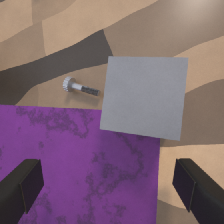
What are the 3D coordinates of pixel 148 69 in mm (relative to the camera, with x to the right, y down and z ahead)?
(20, -23, 78)

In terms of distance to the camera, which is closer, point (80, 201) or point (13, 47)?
point (80, 201)

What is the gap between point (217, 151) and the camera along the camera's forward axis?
0.10 meters

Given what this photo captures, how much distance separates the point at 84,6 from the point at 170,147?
0.513 feet

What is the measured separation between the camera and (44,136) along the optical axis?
5.58 inches

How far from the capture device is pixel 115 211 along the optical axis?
12.0cm

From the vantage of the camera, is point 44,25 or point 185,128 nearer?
point 185,128

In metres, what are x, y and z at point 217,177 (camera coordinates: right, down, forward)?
(0.078, 0.049, 0.104)

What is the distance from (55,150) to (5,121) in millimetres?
71

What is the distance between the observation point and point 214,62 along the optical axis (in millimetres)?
109

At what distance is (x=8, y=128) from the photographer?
154 millimetres

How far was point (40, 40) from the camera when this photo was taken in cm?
15.1

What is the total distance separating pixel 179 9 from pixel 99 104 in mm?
105

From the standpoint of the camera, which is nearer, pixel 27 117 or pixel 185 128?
pixel 185 128

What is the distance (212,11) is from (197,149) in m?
0.11

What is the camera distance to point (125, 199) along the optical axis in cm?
11.8

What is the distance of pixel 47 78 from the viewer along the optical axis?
14.6cm

